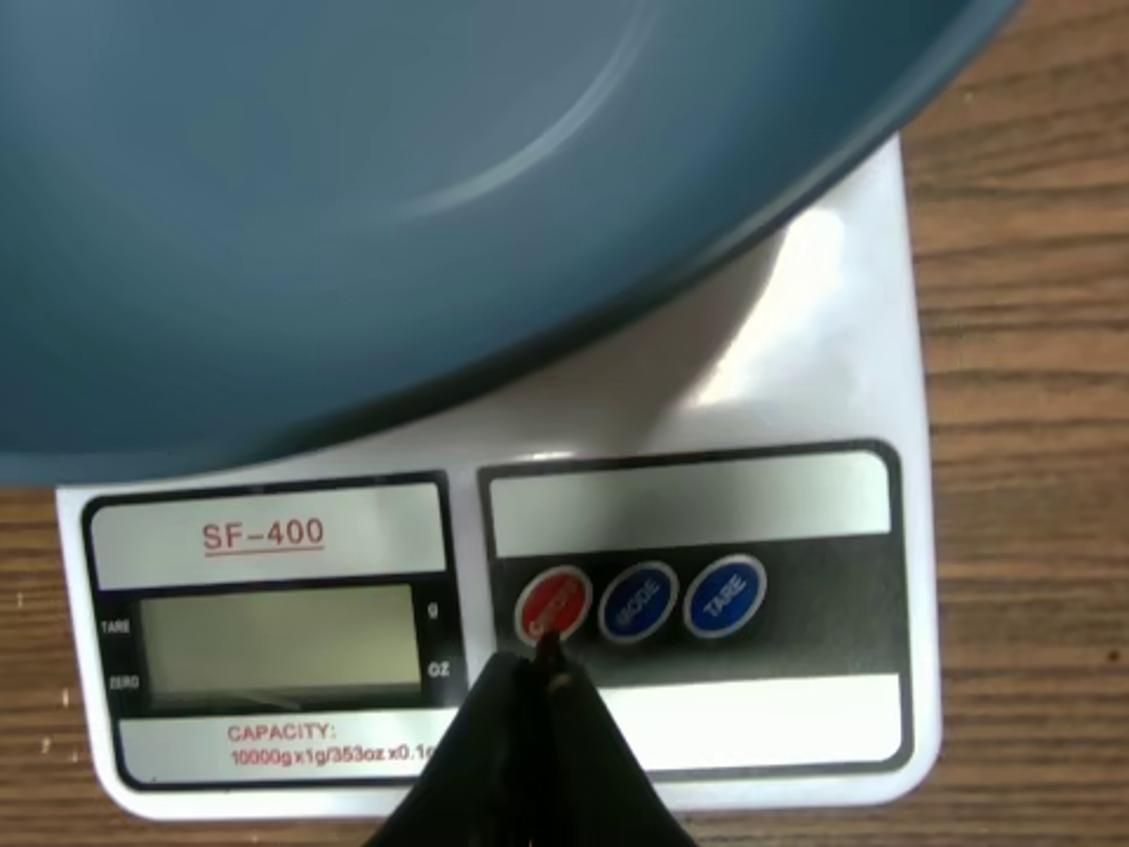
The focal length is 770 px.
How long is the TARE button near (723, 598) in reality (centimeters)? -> 1.6 cm
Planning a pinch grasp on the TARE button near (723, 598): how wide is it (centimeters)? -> 1.1 cm
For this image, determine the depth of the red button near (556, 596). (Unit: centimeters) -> 12.9 cm
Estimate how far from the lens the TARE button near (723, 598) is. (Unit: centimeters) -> 12.6 cm
